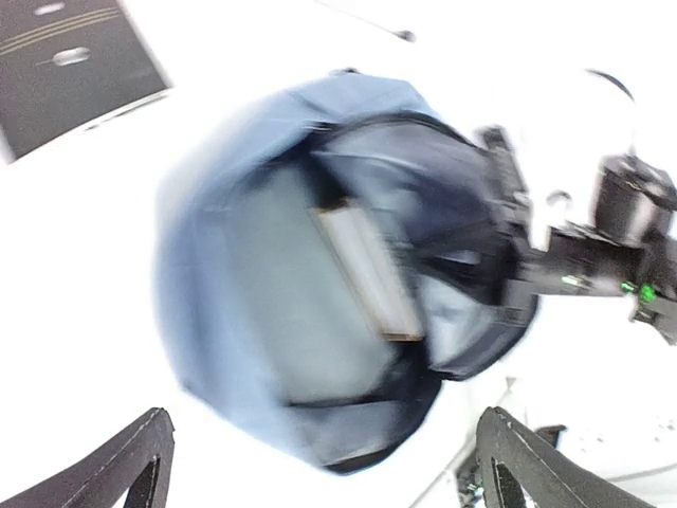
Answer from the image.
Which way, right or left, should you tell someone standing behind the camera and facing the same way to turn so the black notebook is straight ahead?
left
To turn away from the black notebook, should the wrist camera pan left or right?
right
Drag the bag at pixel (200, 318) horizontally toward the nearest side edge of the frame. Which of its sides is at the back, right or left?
right
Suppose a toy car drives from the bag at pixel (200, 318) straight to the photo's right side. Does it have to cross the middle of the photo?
yes
